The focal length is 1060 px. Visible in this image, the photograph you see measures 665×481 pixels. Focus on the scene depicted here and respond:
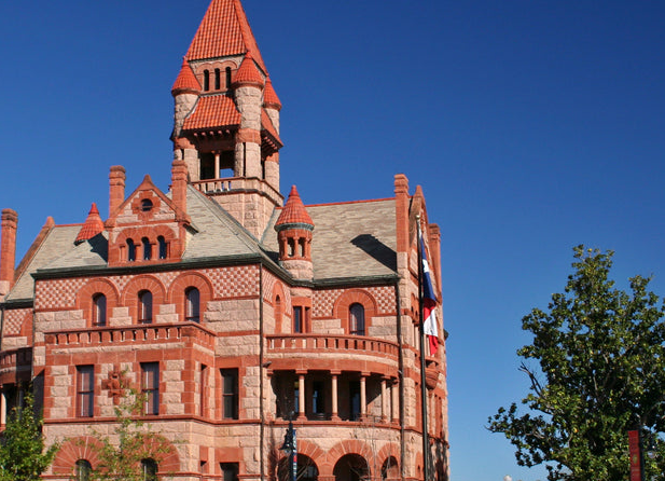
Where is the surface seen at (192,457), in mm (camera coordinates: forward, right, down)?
(43726, -5862, 9083)

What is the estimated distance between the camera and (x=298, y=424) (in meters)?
46.8

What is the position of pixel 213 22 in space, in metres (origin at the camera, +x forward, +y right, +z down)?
(63.82, -7.14, -13.11)

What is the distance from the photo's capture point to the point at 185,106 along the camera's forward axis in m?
60.3

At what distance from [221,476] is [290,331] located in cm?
817

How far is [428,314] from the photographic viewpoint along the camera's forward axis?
49.5m

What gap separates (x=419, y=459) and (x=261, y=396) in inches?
392

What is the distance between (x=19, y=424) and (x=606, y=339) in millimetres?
26010

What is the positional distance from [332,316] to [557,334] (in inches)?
441

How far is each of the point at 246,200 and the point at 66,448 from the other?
726 inches

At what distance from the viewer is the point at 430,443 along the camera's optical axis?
55.1m

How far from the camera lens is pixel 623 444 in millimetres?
45606

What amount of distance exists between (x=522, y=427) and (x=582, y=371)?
12.3 ft

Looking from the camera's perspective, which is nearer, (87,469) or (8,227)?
(87,469)

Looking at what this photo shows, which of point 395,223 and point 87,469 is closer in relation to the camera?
point 87,469

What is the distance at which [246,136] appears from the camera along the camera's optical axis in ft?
191

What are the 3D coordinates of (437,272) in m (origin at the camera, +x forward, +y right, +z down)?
(59.55, 5.88, 1.80)

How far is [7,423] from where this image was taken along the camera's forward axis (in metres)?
45.6

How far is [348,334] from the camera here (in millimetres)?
49907

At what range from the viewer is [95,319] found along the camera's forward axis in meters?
49.9
